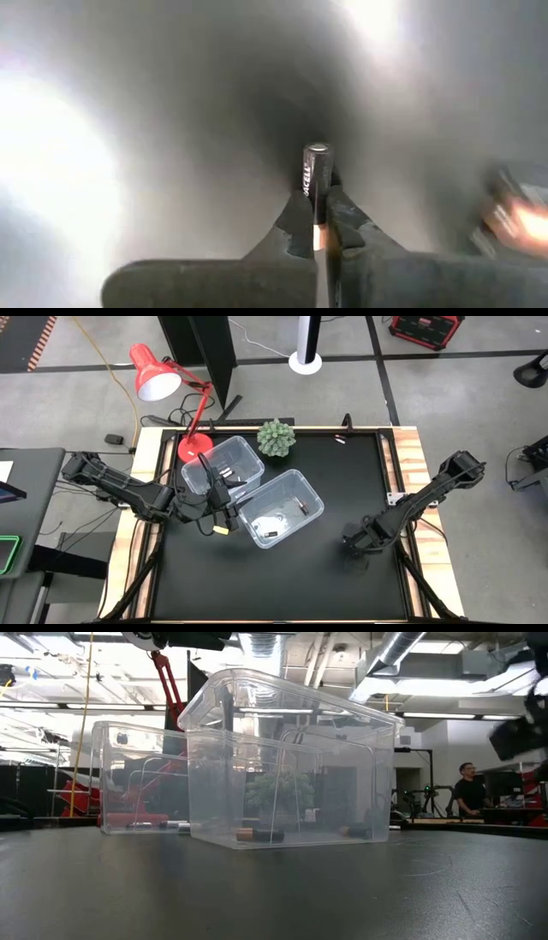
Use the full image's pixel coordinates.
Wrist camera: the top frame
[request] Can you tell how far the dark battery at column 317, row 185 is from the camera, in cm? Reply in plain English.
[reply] The dark battery at column 317, row 185 has a depth from the camera of 10.9 cm.
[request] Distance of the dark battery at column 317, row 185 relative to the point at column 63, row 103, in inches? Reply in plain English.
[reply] In the real scene, the point at column 63, row 103 and the dark battery at column 317, row 185 are separated by 4.5 in, point to point.
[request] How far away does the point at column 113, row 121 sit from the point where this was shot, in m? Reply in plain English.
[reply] Along the camera's viewing axis, the point at column 113, row 121 is 0.122 m out.
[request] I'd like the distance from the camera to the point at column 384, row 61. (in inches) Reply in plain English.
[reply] The distance between the lens and the point at column 384, row 61 is 4.1 in.
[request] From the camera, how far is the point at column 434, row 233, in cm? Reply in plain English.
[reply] The distance from the camera to the point at column 434, row 233 is 12.2 cm.
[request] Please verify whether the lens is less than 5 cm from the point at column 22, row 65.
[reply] nope
